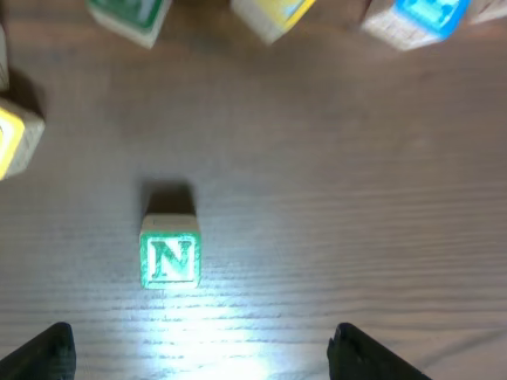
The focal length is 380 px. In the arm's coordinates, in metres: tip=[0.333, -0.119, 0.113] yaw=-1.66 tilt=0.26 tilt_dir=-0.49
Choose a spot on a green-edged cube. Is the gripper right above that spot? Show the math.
Green-edged cube: at (169, 235)
Where the gripper would land: (178, 239)
Error right in the picture ≈ -0.004 m
Error up in the picture ≈ 0.002 m
Picture right, in the arm's axes = (cos(yaw), sin(yaw)) = (cos(-1.66), sin(-1.66)) = (-0.089, -0.996)
Picture up, in the arm's axes = (-sin(yaw), cos(yaw)) = (0.996, -0.089)
Move = error right × picture right + error up × picture up = -0.004 × (-0.089, -0.996) + 0.002 × (0.996, -0.089) = (0.002, 0.004) m
Goal = tip + move = (0.333, -0.119) + (0.002, 0.004) = (0.335, -0.115) m
Length of the move = √(0.002² + 0.004²) = 0.004 m
Lined up (within 0.02 m)? 0.004 < 0.02, so yes
